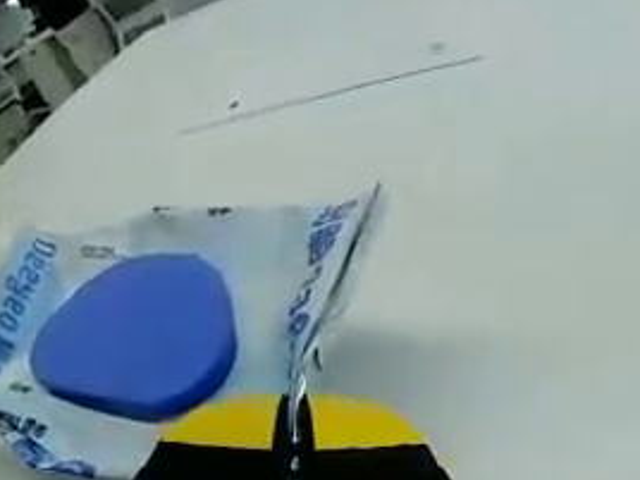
**Depth comparison between the spot at (583, 321) and the spot at (340, 58): which is farther?**
the spot at (340, 58)

**Tell me the distance from the viewpoint to the spot at (34, 318). Roughly is fine.**
224 mm

**Where along the depth axis is the spot at (533, 333), counting from the camera? Roughly is fine.**
183 mm

**Distance from camera to the spot at (495, 414): does it exceed 200 mm? Reply YES or NO.**
NO

**How far is the spot at (154, 371) from me, looking through this camera? Roughly is fine.**
167 mm

**Work out how far the spot at (22, 118) is from the camera's viewpoint. Roughly is fine.**
3781 mm

